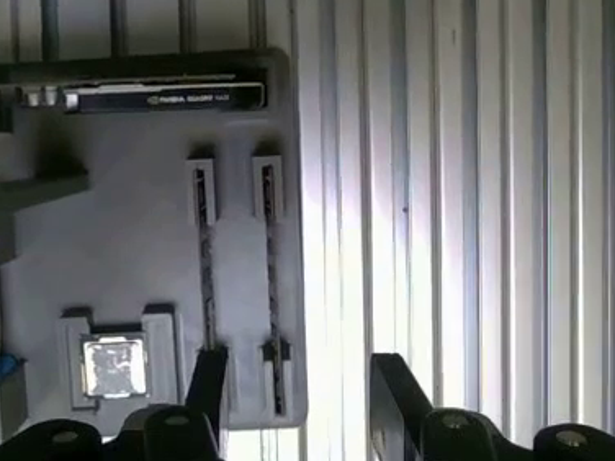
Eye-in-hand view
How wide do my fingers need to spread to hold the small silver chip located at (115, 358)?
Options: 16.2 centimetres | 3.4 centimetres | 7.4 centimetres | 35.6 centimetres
3.4 centimetres

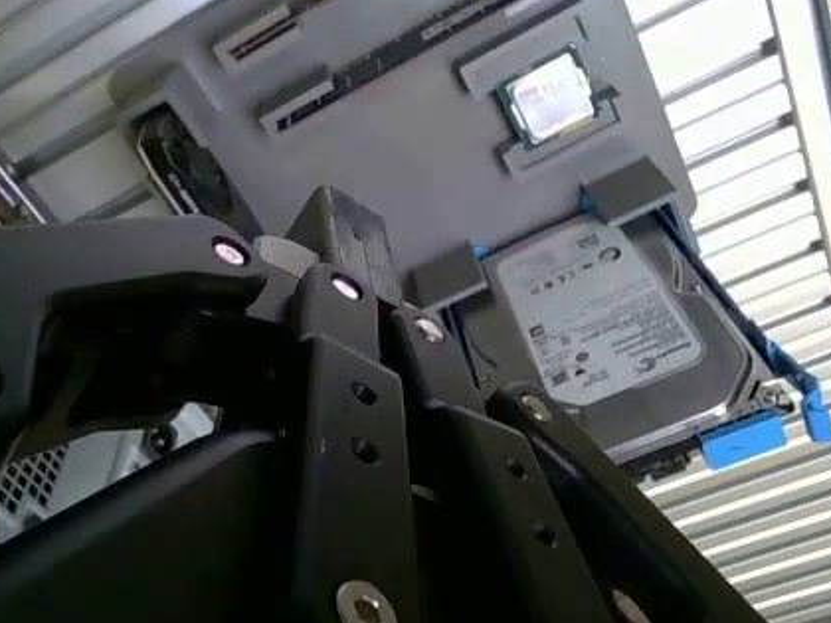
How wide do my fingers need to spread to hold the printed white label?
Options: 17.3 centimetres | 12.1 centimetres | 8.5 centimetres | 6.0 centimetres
6.0 centimetres

